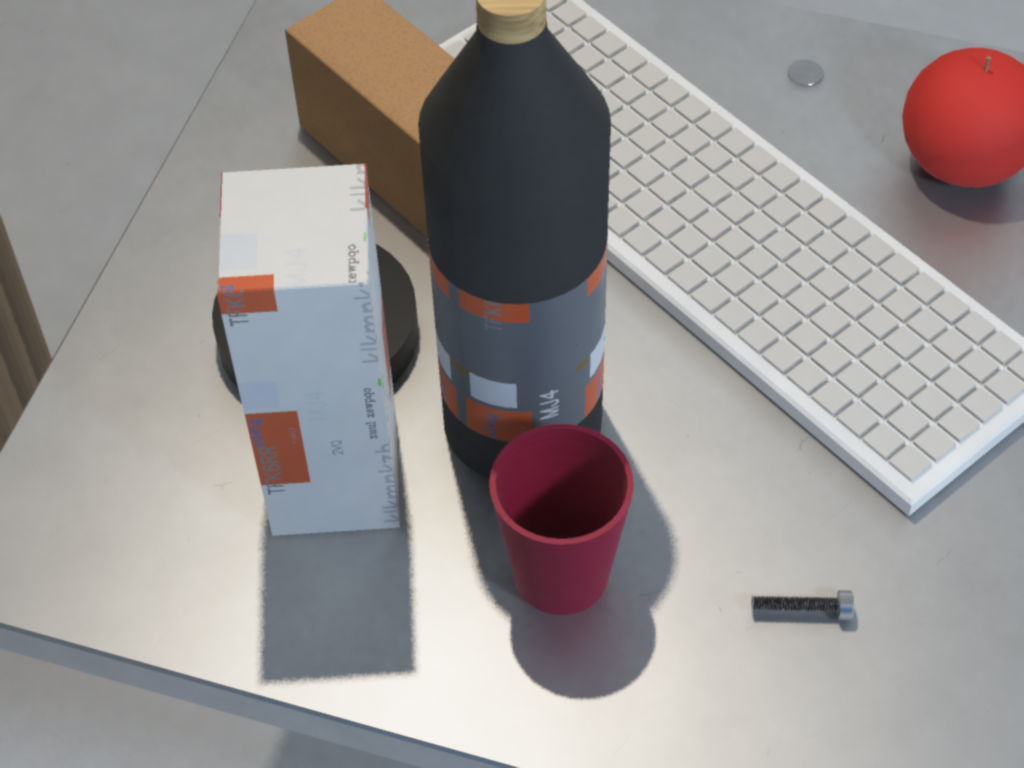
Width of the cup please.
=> 64mm.
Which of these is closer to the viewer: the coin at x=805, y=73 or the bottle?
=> The bottle.
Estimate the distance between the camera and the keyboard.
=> 1089mm.
